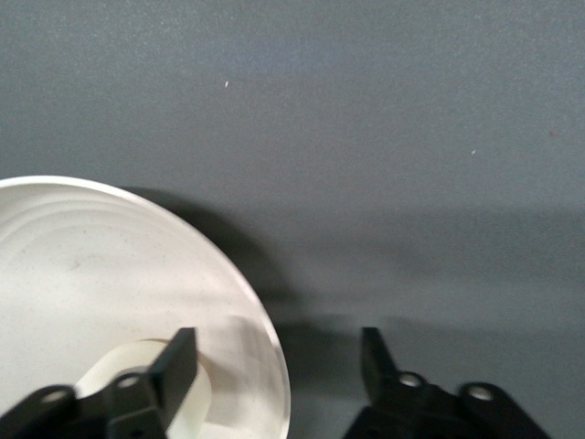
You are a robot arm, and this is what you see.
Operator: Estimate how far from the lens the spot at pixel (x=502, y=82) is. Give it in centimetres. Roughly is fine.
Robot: Estimated at 14 centimetres.
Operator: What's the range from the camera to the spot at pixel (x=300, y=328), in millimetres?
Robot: That's 180 millimetres.
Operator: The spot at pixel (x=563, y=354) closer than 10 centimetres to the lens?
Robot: No.
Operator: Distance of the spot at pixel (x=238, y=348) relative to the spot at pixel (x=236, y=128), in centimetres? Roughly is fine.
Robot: It comes to 11 centimetres.
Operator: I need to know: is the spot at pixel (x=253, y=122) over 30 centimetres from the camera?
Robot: No.
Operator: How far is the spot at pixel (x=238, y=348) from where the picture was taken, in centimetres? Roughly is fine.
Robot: Maybe 17 centimetres.
